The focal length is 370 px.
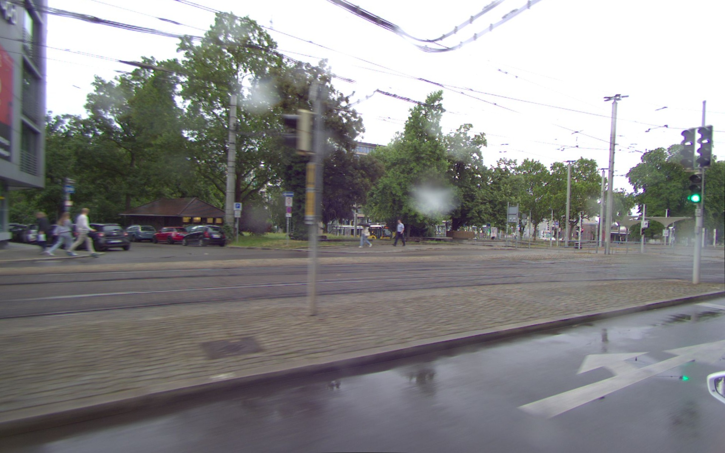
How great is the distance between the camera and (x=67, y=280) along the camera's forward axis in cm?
732

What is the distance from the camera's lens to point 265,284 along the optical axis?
7.59 meters

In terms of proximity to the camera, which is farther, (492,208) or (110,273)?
(492,208)

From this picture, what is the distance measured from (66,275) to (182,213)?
96.3 ft

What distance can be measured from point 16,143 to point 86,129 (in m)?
29.1

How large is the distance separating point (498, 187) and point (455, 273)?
4019cm

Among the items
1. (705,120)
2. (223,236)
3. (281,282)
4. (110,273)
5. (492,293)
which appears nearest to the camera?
(492,293)

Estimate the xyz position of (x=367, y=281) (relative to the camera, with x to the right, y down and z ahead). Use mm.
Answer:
(54, 1136, 8371)

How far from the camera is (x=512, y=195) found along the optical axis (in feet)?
144

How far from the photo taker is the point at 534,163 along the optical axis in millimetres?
71220

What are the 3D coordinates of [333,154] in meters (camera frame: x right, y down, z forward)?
(-2.28, -5.25, 27.19)

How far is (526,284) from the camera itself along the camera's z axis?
8514 millimetres

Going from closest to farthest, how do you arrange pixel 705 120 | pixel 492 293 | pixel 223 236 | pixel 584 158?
pixel 492 293 < pixel 705 120 < pixel 223 236 < pixel 584 158

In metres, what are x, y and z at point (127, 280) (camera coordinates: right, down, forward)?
(-4.81, 0.99, 7.52)

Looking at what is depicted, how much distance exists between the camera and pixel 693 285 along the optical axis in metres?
8.95

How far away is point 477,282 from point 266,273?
5.05m

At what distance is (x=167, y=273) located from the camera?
846 centimetres

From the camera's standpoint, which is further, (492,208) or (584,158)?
(584,158)

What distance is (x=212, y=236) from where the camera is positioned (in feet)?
88.8

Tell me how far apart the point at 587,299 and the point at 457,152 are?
129 ft

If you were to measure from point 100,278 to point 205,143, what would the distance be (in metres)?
26.3

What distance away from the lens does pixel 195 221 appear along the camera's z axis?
36928 millimetres
